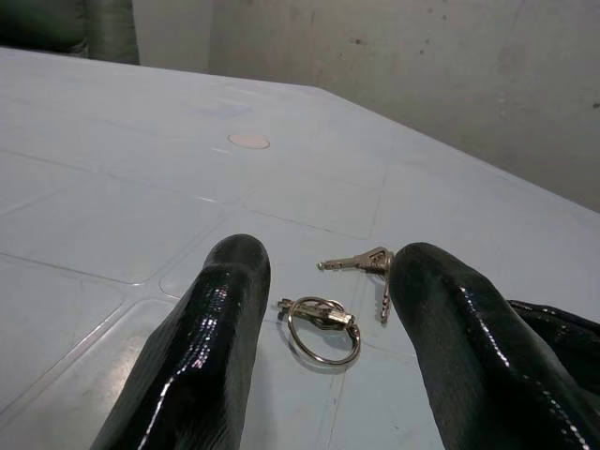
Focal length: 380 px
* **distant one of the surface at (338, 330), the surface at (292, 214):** The surface at (292, 214).
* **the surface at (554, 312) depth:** 214 mm.
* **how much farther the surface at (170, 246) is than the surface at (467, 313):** 161 mm.
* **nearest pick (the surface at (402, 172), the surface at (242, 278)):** The surface at (242, 278).
